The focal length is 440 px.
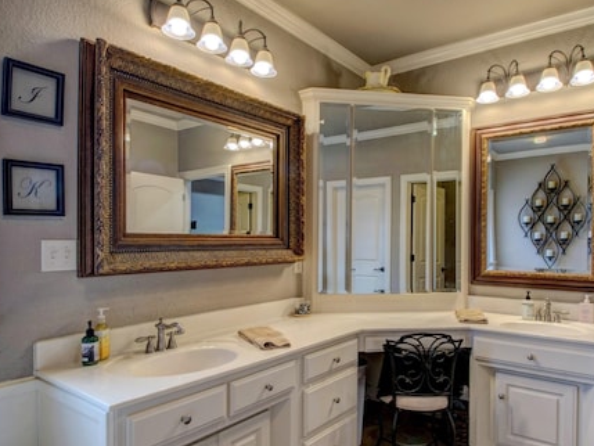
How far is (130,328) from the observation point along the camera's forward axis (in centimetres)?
196

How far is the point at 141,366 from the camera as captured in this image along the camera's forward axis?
1.83 m

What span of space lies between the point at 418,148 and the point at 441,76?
2.11 feet

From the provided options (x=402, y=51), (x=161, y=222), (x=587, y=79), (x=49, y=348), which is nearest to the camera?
(x=49, y=348)

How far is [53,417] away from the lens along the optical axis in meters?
1.59

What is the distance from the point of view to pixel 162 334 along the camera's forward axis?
1980 millimetres

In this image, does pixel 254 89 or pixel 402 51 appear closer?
pixel 254 89

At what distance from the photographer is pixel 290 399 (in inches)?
78.0

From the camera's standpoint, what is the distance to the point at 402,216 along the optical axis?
2.97 metres

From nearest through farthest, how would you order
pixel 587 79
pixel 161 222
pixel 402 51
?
pixel 161 222
pixel 587 79
pixel 402 51

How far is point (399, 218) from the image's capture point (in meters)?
2.96

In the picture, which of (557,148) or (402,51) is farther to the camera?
(402,51)

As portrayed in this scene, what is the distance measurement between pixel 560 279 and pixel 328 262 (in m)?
1.49

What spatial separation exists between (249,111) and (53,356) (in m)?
1.53

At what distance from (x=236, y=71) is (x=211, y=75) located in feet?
0.58

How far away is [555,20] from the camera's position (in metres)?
2.69

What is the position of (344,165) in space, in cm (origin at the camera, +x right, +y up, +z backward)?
(32, 38, -293)

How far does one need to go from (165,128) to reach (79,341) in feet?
3.30

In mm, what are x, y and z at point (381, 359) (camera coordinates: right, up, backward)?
(614, -986, -3076)

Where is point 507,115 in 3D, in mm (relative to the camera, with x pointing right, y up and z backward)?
(1441, 732, -2919)

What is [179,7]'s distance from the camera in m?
2.06

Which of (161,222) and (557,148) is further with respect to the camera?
(557,148)

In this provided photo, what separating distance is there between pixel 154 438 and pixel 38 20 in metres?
1.57
